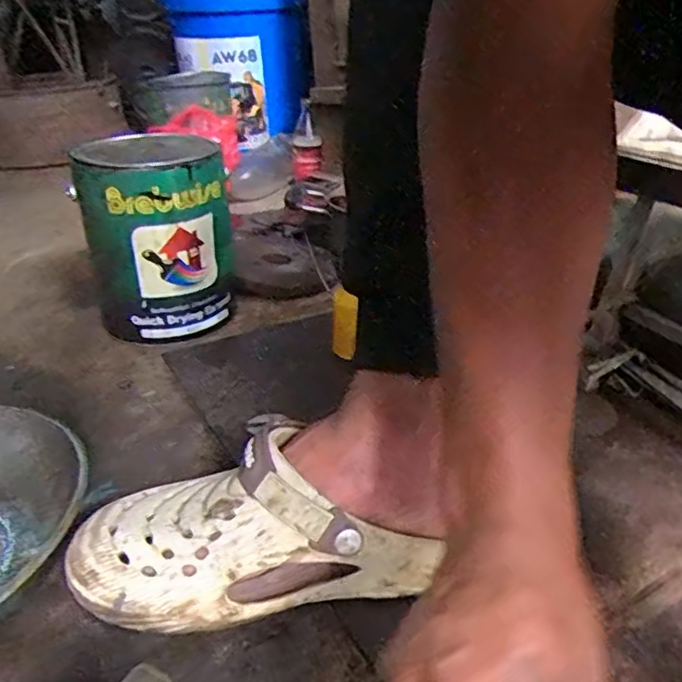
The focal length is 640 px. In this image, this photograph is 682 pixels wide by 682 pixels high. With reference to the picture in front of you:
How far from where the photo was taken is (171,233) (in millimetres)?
715

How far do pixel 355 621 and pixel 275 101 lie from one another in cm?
125.0

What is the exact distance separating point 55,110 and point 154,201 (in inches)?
56.57

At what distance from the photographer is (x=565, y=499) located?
0.257 m

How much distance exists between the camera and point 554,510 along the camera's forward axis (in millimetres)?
254

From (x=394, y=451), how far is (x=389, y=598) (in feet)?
0.326

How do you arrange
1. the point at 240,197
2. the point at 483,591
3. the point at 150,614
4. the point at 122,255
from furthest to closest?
the point at 240,197, the point at 122,255, the point at 150,614, the point at 483,591

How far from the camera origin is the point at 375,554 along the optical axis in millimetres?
388

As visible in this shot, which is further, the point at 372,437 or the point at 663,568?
the point at 663,568

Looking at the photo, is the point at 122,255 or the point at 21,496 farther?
the point at 122,255

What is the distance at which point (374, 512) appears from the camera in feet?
1.286

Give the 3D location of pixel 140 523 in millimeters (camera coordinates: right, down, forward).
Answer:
(-125, 114, 402)

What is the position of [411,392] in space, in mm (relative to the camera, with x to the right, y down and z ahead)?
(42, 31, 381)

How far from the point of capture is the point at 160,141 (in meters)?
0.785

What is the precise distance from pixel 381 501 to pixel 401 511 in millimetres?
15

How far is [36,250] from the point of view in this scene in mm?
1199

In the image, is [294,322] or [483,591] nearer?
[483,591]

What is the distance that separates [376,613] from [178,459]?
249mm

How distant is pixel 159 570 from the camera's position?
0.374 metres

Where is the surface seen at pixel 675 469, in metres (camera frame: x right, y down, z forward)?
(0.269, 0.103, 0.515)

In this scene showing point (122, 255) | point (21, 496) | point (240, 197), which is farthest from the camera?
point (240, 197)

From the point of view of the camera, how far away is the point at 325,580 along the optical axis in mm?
398

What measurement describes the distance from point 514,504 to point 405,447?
0.440 feet
